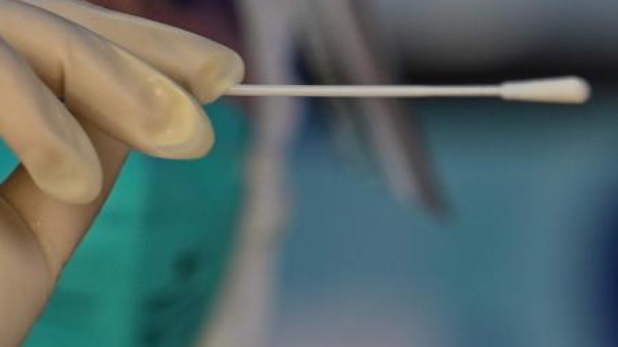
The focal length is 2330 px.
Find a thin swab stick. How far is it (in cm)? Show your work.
Location: (429, 91)
Edge pixels: (225, 93), (588, 91)
Size in the image = √((588 − 225)² + (93 − 91)²) = 363 px
True size ≈ 6.9 cm
Distance = focal length × true size / size in the image = 2330 × 6.9 / 363 = 44.3 cm
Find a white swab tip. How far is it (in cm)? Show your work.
Location: (548, 91)
Edge pixels: (500, 91), (589, 91)
Size in the image = 589 − 500 = 89 px
True size ≈ 1.7 cm
Distance = focal length × true size / size in the image = 2330 × 1.7 / 89 = 44.5 cm
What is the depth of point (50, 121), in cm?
42.2
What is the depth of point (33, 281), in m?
0.459
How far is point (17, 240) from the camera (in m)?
0.457
